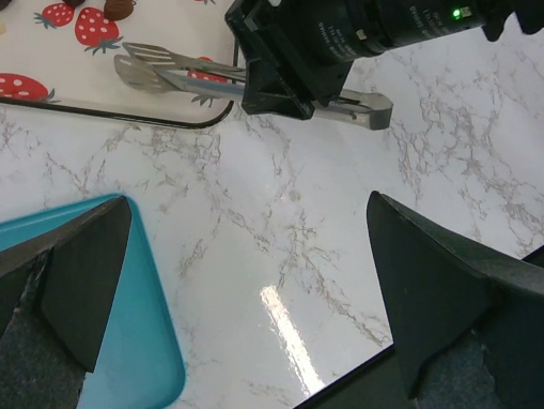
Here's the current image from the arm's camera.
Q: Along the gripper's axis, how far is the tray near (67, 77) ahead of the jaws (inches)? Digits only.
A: 10.0
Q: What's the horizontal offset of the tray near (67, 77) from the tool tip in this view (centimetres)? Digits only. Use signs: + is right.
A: -18.7
